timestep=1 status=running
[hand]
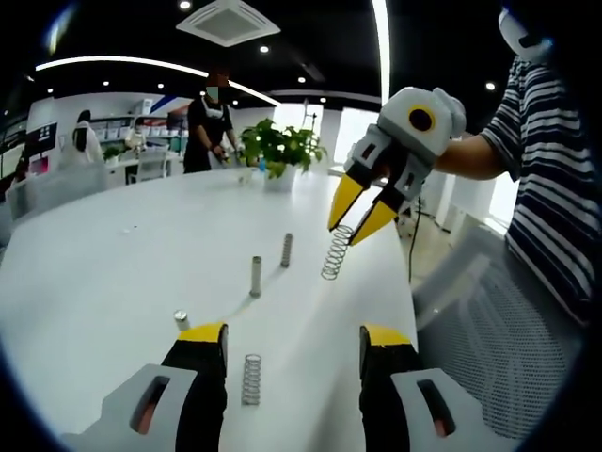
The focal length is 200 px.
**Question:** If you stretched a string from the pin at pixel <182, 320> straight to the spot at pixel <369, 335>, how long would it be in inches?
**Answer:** roughly 5.4 inches

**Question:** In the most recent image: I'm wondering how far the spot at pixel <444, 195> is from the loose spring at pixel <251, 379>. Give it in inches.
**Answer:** roughly 207.3 inches

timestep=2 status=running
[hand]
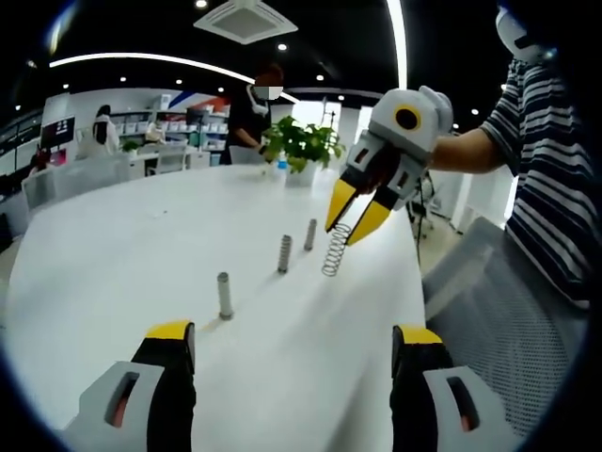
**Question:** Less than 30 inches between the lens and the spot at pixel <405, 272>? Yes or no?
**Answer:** yes

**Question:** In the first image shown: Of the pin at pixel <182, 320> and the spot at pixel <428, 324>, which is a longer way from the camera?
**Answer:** the spot at pixel <428, 324>

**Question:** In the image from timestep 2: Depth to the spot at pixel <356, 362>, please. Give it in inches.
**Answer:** roughly 6.5 inches

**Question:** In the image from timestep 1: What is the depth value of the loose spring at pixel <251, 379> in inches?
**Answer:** roughly 5.6 inches

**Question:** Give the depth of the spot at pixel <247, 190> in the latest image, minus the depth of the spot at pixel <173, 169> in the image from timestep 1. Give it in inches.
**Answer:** -67.8 inches

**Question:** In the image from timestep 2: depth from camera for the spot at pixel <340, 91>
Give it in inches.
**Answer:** roughly 158.5 inches

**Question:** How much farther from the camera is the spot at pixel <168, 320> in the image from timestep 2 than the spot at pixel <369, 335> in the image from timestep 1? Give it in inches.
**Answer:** 3.1 inches

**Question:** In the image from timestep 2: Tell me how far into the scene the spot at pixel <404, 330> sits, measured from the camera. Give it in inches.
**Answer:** roughly 3.4 inches

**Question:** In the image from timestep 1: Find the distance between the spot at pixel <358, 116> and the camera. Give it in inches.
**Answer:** roughly 167.1 inches

